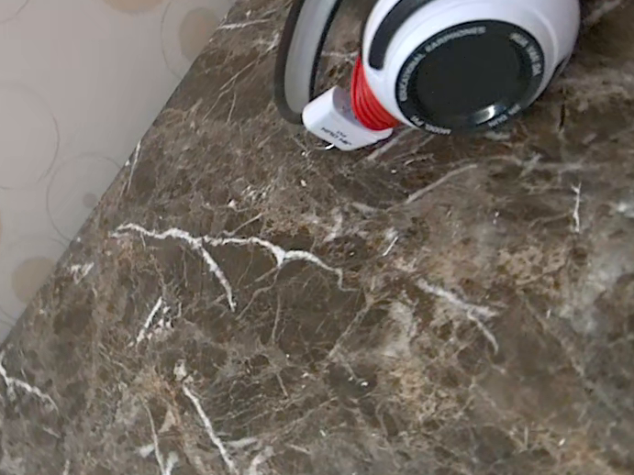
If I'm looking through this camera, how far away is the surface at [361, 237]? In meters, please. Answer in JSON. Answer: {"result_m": 0.384}
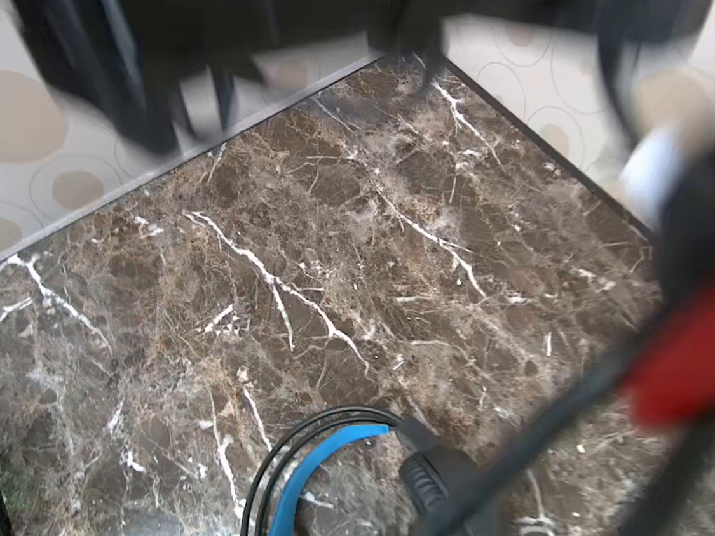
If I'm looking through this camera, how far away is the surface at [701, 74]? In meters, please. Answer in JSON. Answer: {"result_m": 0.402}
